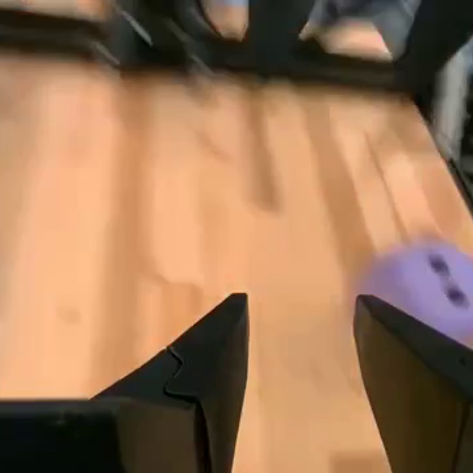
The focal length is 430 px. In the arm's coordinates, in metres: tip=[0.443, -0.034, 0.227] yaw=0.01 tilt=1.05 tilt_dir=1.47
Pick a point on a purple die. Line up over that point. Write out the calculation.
Purple die: pixel (426, 277)
Where the gripper would land: below the picture
Error right in the picture ~ 0.139 m
Error up in the picture ~ 0.132 m
Picture right, in the arm's axes = (cos(yaw), sin(yaw)) = (cos(0.01), sin(0.01)) = (1.000, 0.010)
Picture up, in the arm's axes = (-sin(yaw), cos(yaw)) = (-0.010, 1.000)
Move = error right * picture right + error up * picture up = 0.139 * (1.000, 0.010) + 0.132 * (-0.010, 1.000) = (0.138, 0.133) m
Target = tip + move = (0.443, -0.034) + (0.138, 0.133) = (0.581, 0.099) m
Length of the move = sqrt(0.138**2 + 0.133**2) = 0.192 m
Lined up before the move (within 0.02 m)? 0.192 >= 0.02, so no
